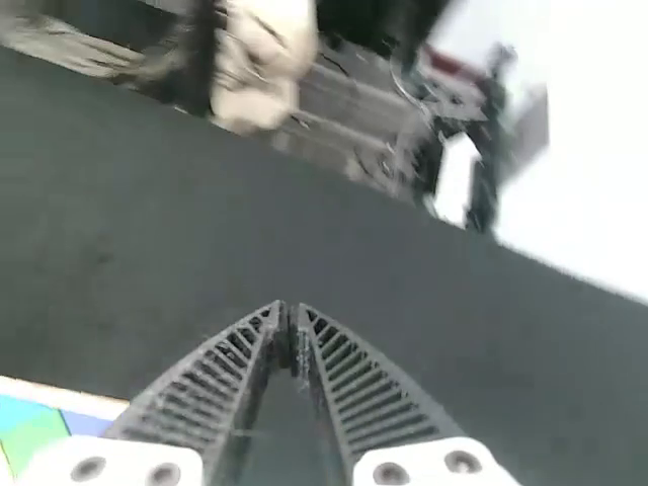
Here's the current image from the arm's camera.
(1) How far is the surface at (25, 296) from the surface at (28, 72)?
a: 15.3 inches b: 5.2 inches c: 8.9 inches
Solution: c: 8.9 inches
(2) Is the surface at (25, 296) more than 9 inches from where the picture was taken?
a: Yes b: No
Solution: a: Yes
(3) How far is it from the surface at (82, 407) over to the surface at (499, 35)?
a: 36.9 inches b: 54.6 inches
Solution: b: 54.6 inches
